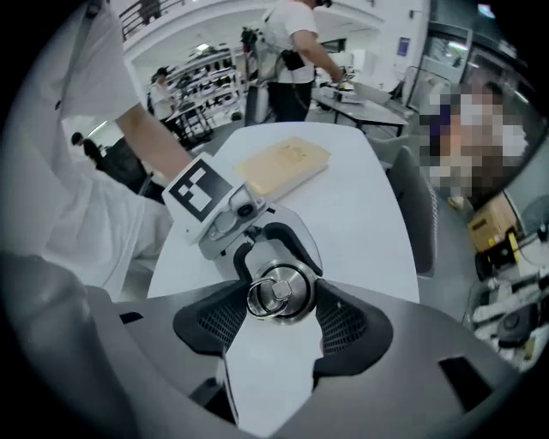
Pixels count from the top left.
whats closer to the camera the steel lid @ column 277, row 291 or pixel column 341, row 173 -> The steel lid @ column 277, row 291, it seems.
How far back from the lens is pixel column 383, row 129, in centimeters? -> Looks like 83.5 centimeters.
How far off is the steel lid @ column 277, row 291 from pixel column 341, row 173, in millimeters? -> Roughly 338 millimeters in a straight line.
